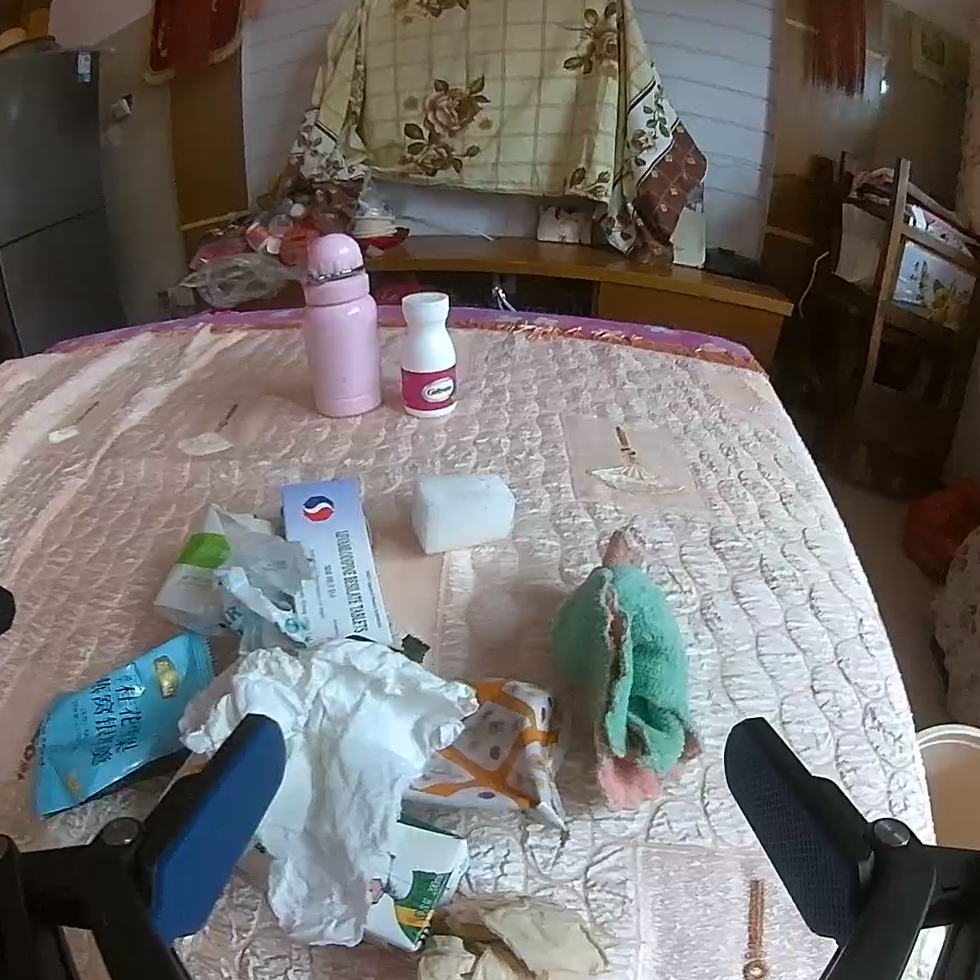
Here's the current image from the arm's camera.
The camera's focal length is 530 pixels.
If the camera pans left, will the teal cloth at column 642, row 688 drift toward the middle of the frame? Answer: no
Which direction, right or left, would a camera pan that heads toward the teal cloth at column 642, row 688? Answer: right
